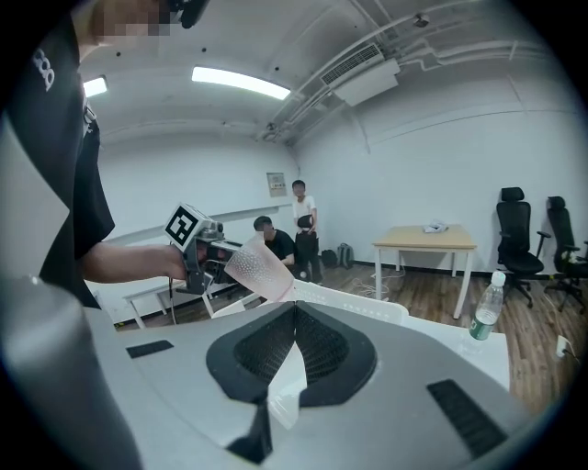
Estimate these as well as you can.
When you look at this picture and think about how far things are from the camera, which would you say is nearer, pixel 209,300 or pixel 194,314?
Answer:
pixel 194,314
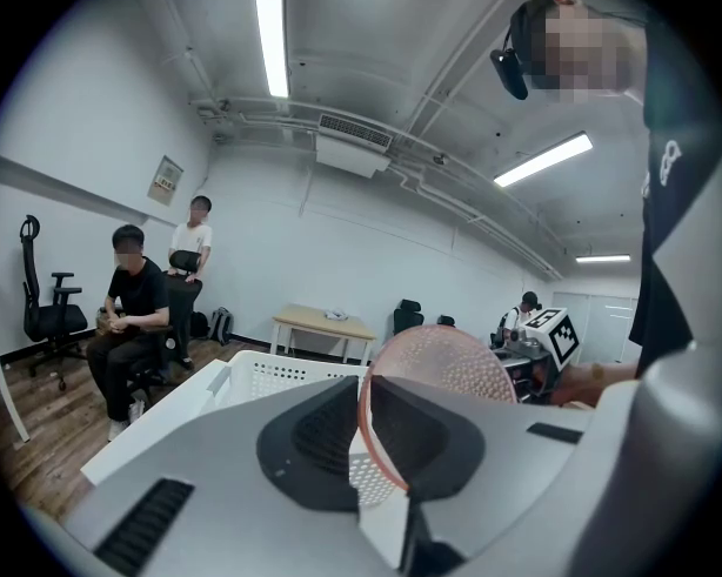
When you look at this picture and think about how far things are from the camera, which would you say is nearer, pixel 245,229 or pixel 313,370?
Answer:
pixel 313,370
